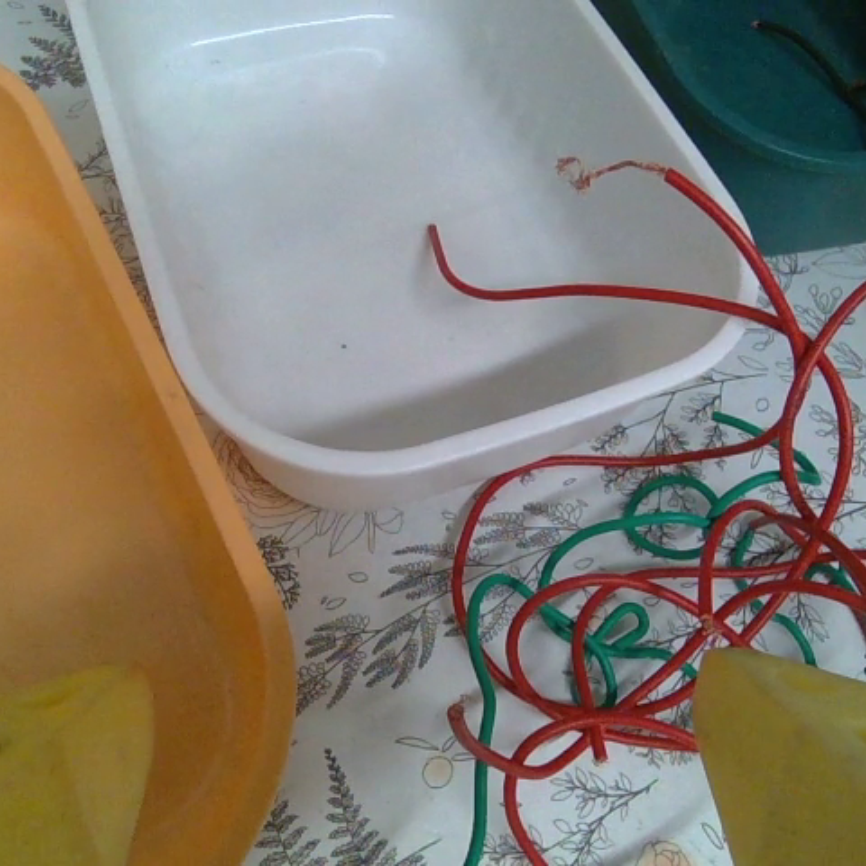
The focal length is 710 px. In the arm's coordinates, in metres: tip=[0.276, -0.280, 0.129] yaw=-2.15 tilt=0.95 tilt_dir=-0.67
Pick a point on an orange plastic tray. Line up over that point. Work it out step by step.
Orange plastic tray: at (33, 518)
Where the gripper would land: (371, 749)
Error right in the image ~ -0.101 m
Error up in the image ~ 0.061 m
Image right, in the arm's axes = (cos(yaw), sin(yaw)) = (cos(-2.15), sin(-2.15)) = (-0.547, -0.837)
Image up, in the arm's axes = (-sin(yaw), cos(yaw)) = (0.837, -0.547)
Move = error right * image right + error up * image up = -0.101 * (-0.547, -0.837) + 0.061 * (0.837, -0.547) = (0.106, 0.051) m
Goal = tip + move = (0.276, -0.280) + (0.106, 0.051) = (0.382, -0.229) m
Length of the move = sqrt(0.106**2 + 0.051**2) = 0.118 m
Lined up before moving (within 0.02 m)? 0.118 >= 0.02, so no
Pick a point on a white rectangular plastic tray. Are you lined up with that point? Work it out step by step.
White rectangular plastic tray: at (293, 136)
Where the gripper would land: (371, 749)
Error right in the image ~ -0.036 m
Error up in the image ~ 0.224 m
Image right, in the arm's axes = (cos(yaw), sin(yaw)) = (cos(-2.15), sin(-2.15)) = (-0.547, -0.837)
Image up, in the arm's axes = (-sin(yaw), cos(yaw)) = (0.837, -0.547)
Move = error right * image right + error up * image up = -0.036 * (-0.547, -0.837) + 0.224 * (0.837, -0.547) = (0.207, -0.092) m
Goal = tip + move = (0.276, -0.280) + (0.207, -0.092) = (0.483, -0.372) m
Length of the move = sqrt(0.207**2 + (-0.092)**2) = 0.227 m
Lined up (within 0.02 m)? 0.227 >= 0.02, so no
